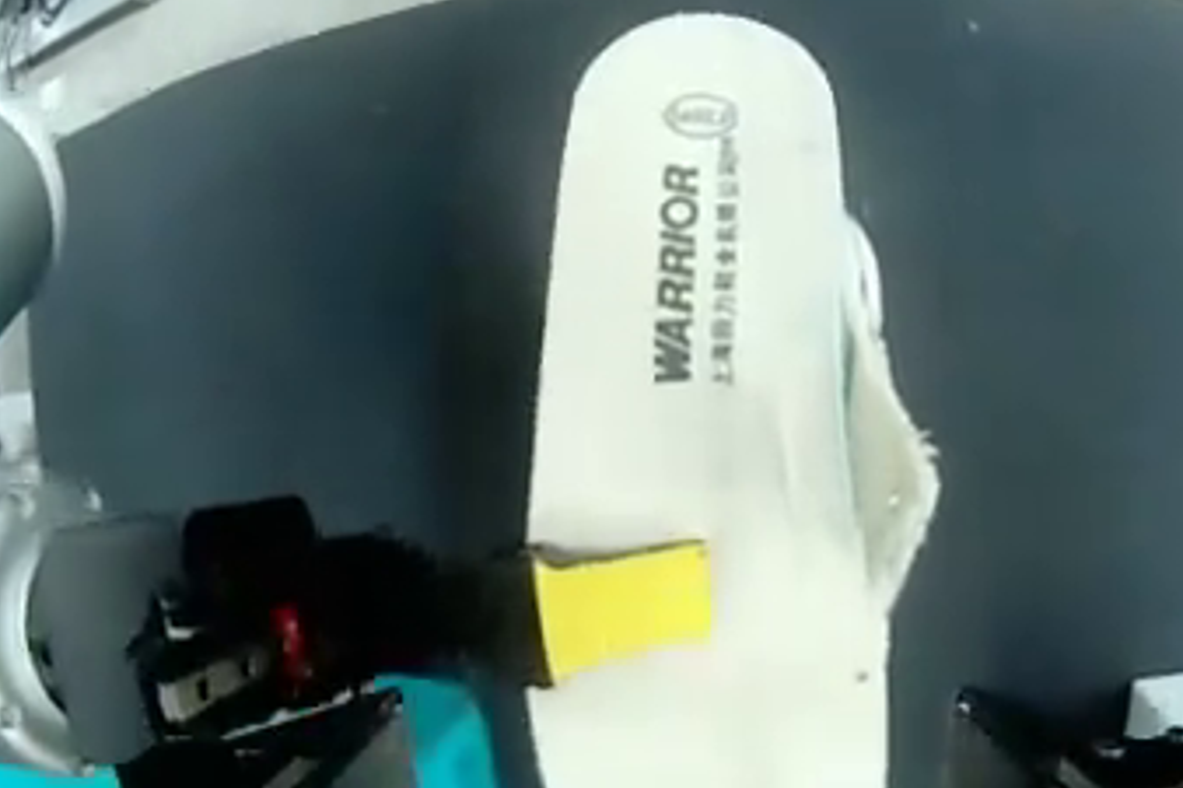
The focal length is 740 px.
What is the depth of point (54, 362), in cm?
42.1
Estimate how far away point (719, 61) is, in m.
0.16
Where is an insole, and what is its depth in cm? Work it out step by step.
Location: (712, 775)
Edge pixels: (533, 502), (855, 502)
Size in pixels = 855 - 533 = 322 px
Physical size ≈ 7.1 cm
Depth = focal length * physical size / size in pixels = 740 * 7.1 / 322 = 16.3 cm
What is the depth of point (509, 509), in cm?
36.6
